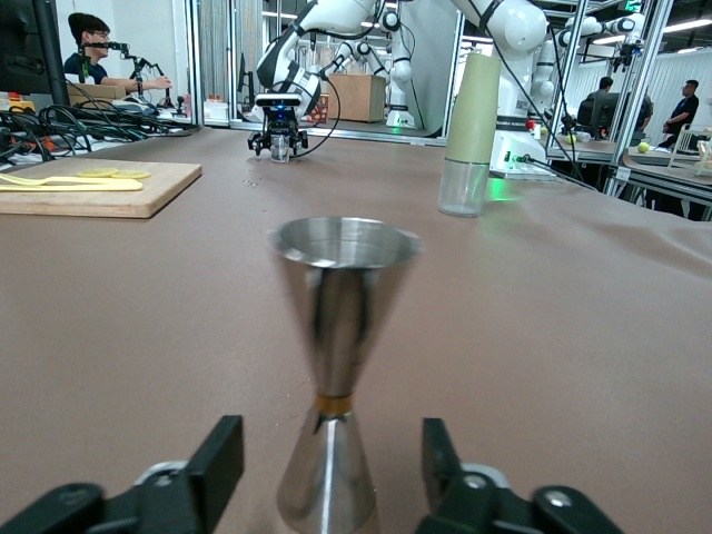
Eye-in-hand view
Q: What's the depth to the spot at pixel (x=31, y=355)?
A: about 256 millimeters
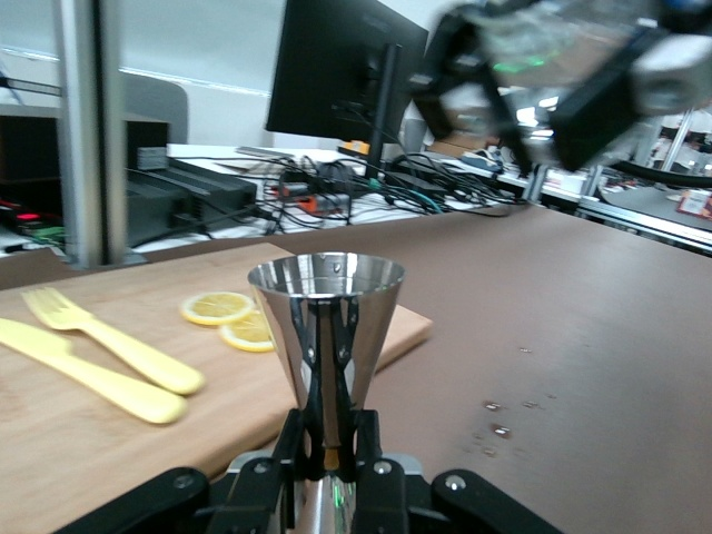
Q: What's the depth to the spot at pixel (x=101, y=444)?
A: about 222 millimeters
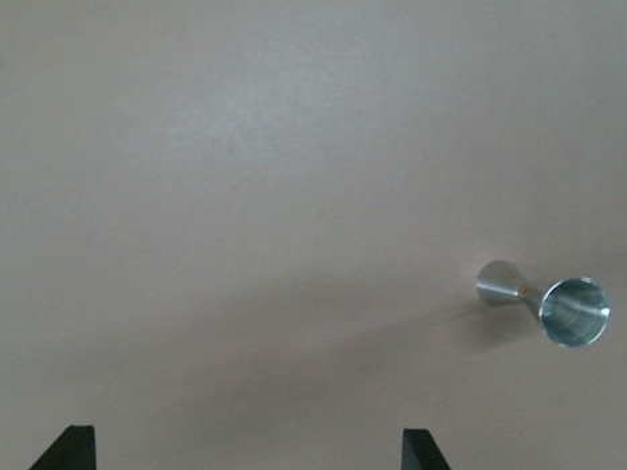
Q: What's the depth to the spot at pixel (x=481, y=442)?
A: about 478 millimeters
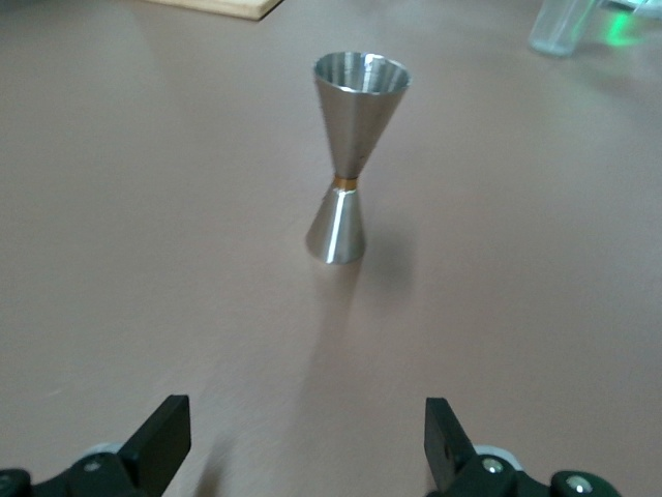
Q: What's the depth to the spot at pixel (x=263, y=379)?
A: about 197 millimeters
